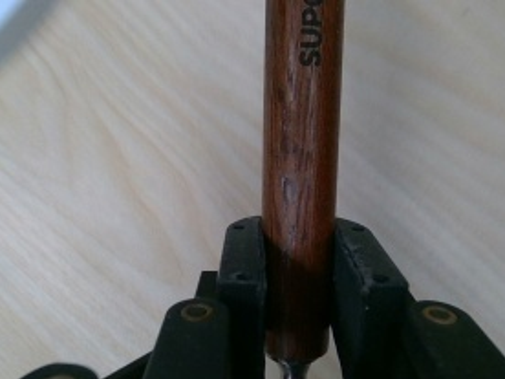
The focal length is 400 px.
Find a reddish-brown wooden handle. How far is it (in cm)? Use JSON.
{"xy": [302, 68], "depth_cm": 8.3}
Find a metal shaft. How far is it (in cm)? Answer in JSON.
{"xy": [295, 370], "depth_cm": 9.1}
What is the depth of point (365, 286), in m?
0.071
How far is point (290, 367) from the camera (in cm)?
9.1
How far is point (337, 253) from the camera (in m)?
0.088
